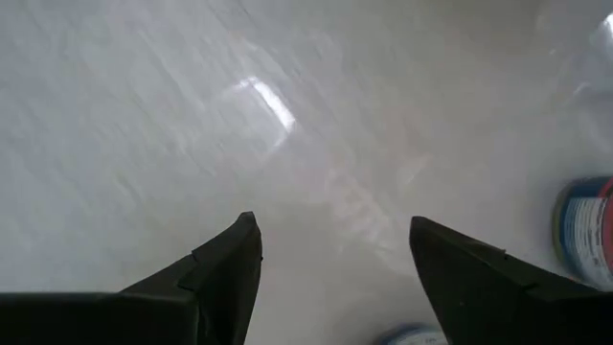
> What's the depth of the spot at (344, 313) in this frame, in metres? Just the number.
0.177
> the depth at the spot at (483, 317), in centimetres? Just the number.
6.9
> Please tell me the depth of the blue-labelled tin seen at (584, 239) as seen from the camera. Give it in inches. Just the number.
7.6
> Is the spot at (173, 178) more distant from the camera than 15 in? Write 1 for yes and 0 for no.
0
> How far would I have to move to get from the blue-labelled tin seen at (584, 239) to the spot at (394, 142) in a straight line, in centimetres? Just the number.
13.5
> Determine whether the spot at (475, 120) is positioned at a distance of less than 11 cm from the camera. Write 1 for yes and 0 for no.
0
